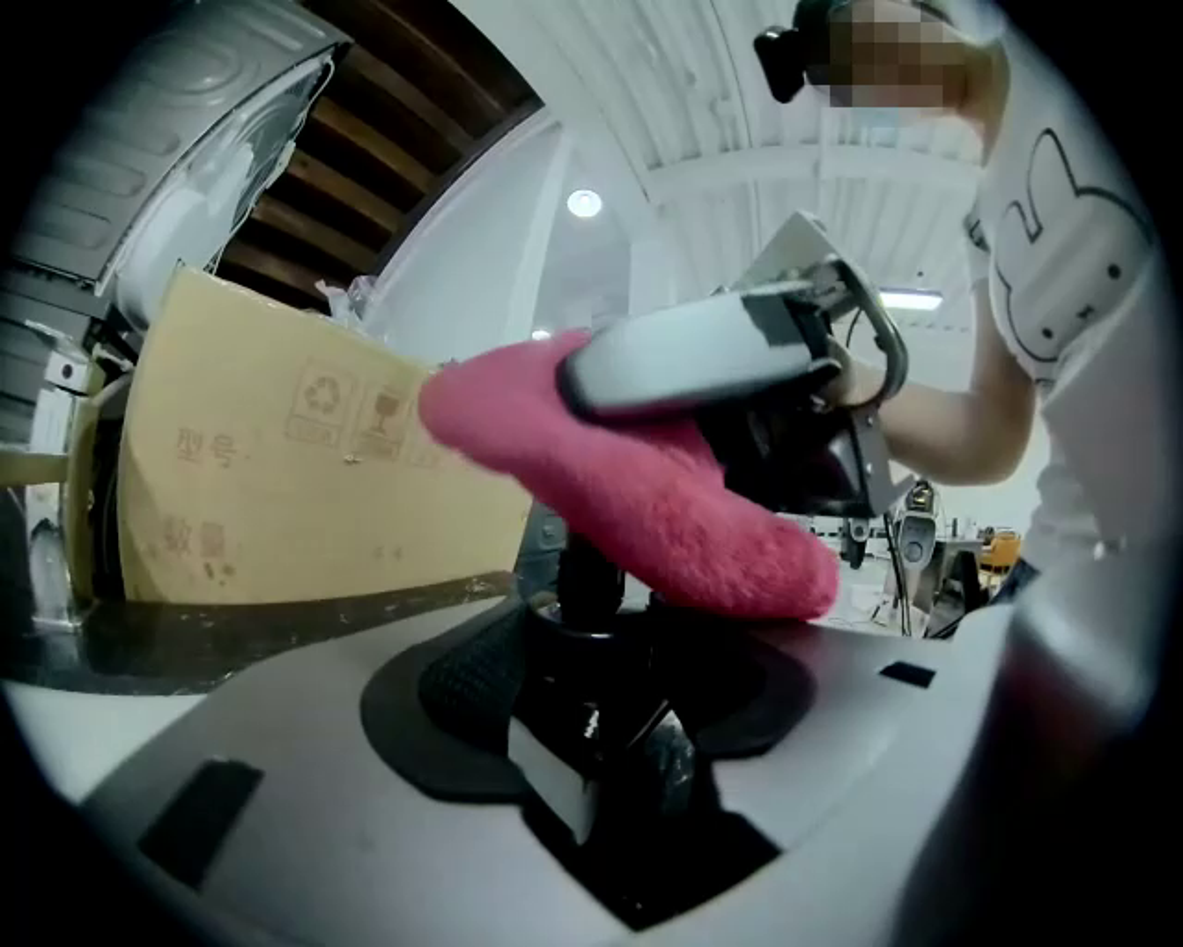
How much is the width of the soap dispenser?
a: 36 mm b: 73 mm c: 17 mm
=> c: 17 mm
